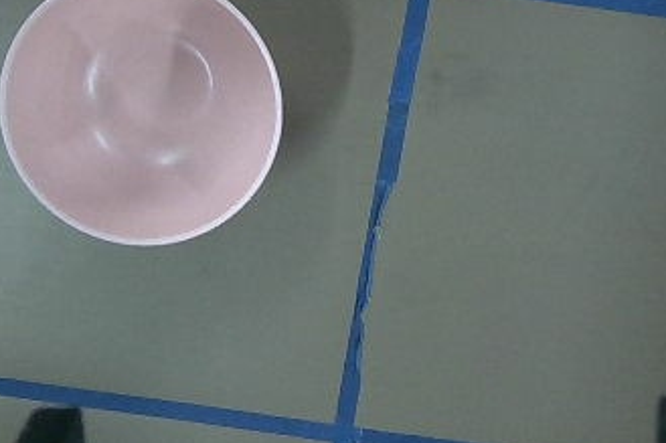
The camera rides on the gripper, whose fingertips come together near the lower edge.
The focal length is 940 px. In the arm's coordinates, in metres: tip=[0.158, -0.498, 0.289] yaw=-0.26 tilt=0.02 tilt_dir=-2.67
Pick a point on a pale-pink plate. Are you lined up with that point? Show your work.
Pale-pink plate: at (140, 94)
Where the gripper would land: (335, 136)
Gap right in the image ≈ -0.092 m
Gap up in the image ≈ 0.022 m
Image right, in the arm's axes = (cos(yaw), sin(yaw)) = (cos(-0.26), sin(-0.26)) = (0.966, -0.257)
Image up, in the arm's axes = (-sin(yaw), cos(yaw)) = (0.257, 0.966)
Move = gap right × image right + gap up × image up = -0.092 × (0.966, -0.257) + 0.022 × (0.257, 0.966) = (-0.083, 0.045) m
Goal = tip + move = (0.158, -0.498) + (-0.083, 0.045) = (0.075, -0.453) m
Length of the move = √((-0.083)² + 0.045²) = 0.094 m
Lined up (within 0.02 m)? 0.094 ≥ 0.02, so no
